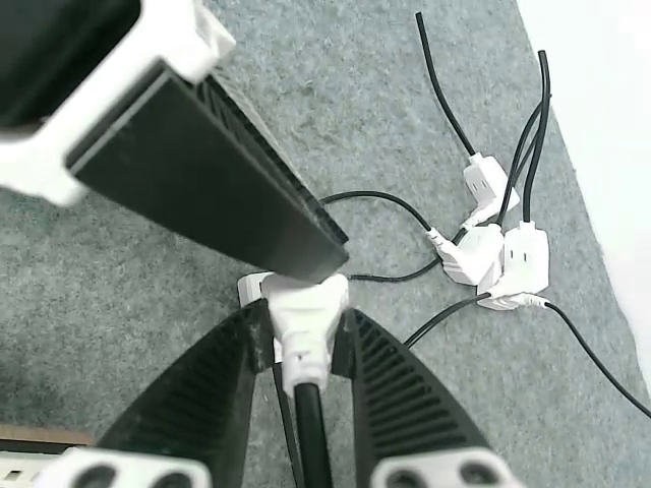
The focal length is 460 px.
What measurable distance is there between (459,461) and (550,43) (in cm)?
54.2

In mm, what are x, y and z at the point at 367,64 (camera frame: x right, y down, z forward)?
(40, -149, 396)

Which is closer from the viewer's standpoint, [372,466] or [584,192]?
[372,466]

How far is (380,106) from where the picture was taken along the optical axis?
0.394 m

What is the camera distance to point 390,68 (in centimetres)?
40.7

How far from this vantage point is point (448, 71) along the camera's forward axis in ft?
1.450

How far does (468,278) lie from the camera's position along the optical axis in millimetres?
370

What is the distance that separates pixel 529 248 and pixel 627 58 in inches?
9.47

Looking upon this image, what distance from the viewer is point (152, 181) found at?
76 mm

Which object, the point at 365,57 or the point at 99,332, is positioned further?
the point at 365,57

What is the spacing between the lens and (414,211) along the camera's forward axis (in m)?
0.371

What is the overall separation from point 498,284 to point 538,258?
3.6cm

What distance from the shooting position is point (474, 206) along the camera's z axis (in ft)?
1.385

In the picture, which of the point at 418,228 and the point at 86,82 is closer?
the point at 86,82

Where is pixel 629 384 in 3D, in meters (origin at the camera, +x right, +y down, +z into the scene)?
(0.316, 0.150, 0.473)

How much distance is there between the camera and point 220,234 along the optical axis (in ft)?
0.302

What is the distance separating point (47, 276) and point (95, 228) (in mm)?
36

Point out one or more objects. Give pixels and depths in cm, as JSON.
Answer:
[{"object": "white plug", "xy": [306, 301], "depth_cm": 12.9}]
